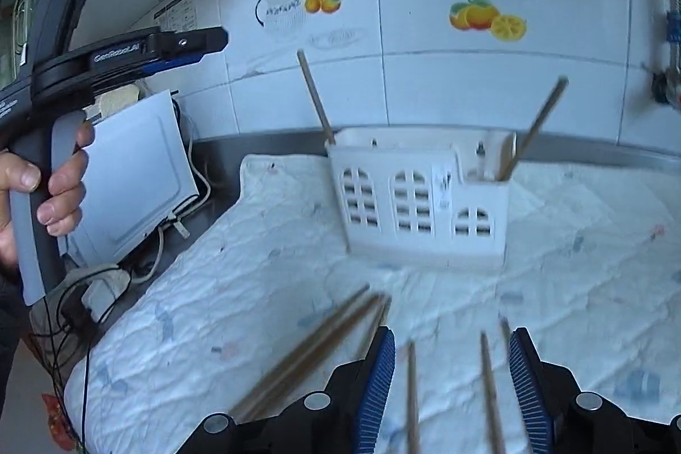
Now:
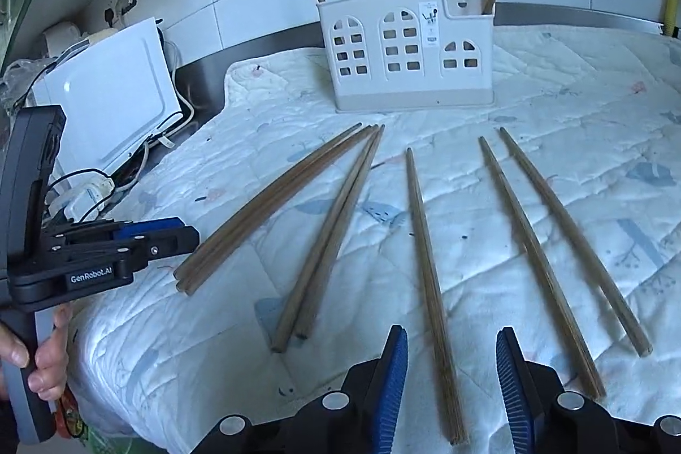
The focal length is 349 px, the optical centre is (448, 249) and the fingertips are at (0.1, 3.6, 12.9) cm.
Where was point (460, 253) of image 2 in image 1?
out of view
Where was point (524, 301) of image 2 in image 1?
out of view
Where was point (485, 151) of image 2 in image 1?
[484, 356]
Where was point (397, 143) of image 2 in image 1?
[402, 324]
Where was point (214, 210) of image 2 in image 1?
[229, 371]
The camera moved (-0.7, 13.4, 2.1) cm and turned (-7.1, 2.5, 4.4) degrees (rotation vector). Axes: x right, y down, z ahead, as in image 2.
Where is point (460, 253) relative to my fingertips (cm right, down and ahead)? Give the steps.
In image 1: out of view, so can't triangulate
Depth ≈ 19.6 cm
Right of the camera = (x − centre x) × depth ÷ focal length = (460 − 448) × 19.6 ÷ 349 = 0.7 cm
Down from the camera = (y − centre y) × depth ÷ focal length = (253 − 249) × 19.6 ÷ 349 = 0.2 cm
From the fingertips = (right, down, depth) − fingertips = (0.7, 0.2, 19.6) − (0.1, 3.6, 12.9) = (0.6, -3.4, 6.7) cm
Between the fingers? no
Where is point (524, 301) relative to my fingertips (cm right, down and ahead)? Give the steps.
In image 1: out of view, so can't triangulate
Depth ≈ 16.8 cm
Right of the camera ≈ 3.8 cm
Down from the camera ≈ 2.6 cm
From the fingertips = (right, down, depth) − fingertips = (3.8, 2.6, 16.8) − (0.1, 3.6, 12.9) = (3.7, -1.0, 3.9) cm
Between the fingers? no
